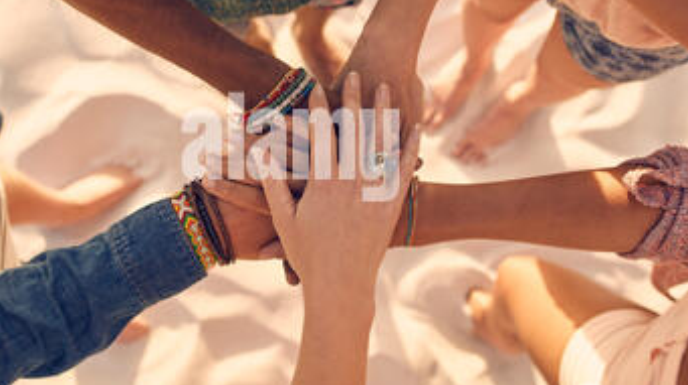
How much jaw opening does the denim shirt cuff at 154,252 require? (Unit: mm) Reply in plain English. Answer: The true width of the denim shirt cuff at 154,252 is 84 mm.
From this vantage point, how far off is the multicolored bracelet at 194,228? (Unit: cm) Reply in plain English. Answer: Along the camera's viewing axis, the multicolored bracelet at 194,228 is 75.5 cm out.
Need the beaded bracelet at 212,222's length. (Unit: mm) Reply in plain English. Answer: The estimate for the length of the beaded bracelet at 212,222 is 88 mm.
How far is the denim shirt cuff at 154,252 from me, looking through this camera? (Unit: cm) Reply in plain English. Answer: From the viewpoint of this photo, the denim shirt cuff at 154,252 is 73.2 cm away.
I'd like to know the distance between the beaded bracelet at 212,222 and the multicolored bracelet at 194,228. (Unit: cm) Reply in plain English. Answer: From the beaded bracelet at 212,222 to the multicolored bracelet at 194,228 it is 2.3 cm.
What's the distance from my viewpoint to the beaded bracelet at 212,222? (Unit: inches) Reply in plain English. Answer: Measured from the camera, the beaded bracelet at 212,222 is 30.4 in away.
